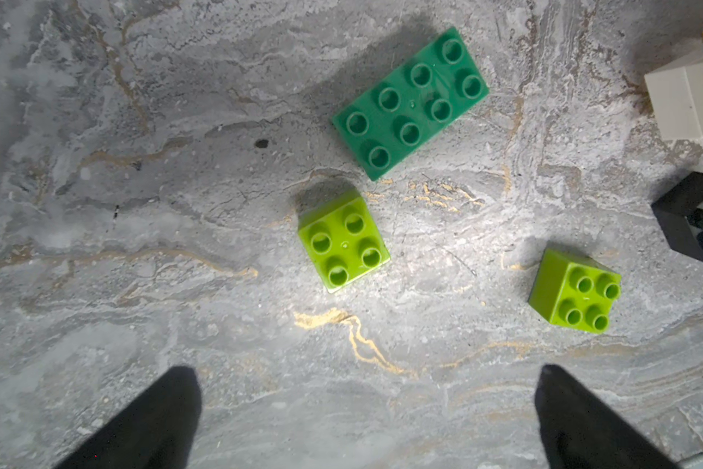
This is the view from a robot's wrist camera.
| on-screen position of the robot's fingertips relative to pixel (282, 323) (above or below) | below |
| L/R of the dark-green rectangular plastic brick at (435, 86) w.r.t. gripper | right |
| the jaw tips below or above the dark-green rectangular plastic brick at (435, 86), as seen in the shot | below |
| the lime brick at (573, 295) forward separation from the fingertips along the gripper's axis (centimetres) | 8 |
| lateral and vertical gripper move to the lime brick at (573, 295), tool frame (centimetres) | 10 to the right; 4 down |
